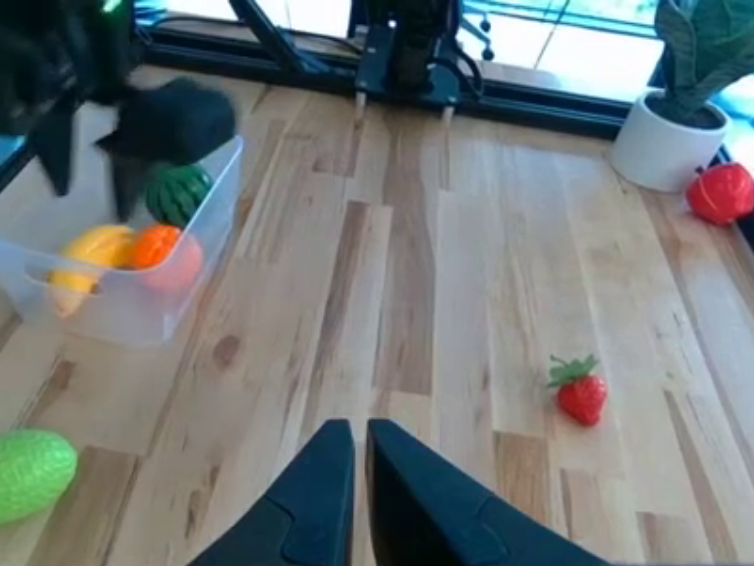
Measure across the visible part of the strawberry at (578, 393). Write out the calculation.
Physical size ~ 4.2 cm
Opposite edges: (578, 361), (578, 420)
Apparent size = 420 - 361 = 59 px
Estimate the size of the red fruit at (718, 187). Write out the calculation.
Physical size ~ 5.7 cm
Opposite edges: (707, 169), (736, 217)
Apparent size = sqrt((736 - 707)**2 + (217 - 169)**2) = 56 px
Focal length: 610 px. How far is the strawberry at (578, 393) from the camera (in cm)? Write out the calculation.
Depth = focal length * physical size / apparent size = 610 * 4.2 / 59 = 43.4 cm
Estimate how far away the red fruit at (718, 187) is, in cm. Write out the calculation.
Depth = focal length * physical size / apparent size = 610 * 5.7 / 56 = 62.1 cm
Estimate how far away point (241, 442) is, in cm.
40.0
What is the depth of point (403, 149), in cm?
67.6
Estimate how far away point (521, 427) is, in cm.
43.0
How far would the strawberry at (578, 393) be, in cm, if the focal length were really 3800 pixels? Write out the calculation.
Depth = focal length * physical size / apparent size = 3800 * 4.2 / 59 = 270.5 cm
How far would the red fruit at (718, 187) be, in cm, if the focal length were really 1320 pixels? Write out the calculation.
Depth = focal length * physical size / apparent size = 1320 * 5.7 / 56 = 134.4 cm
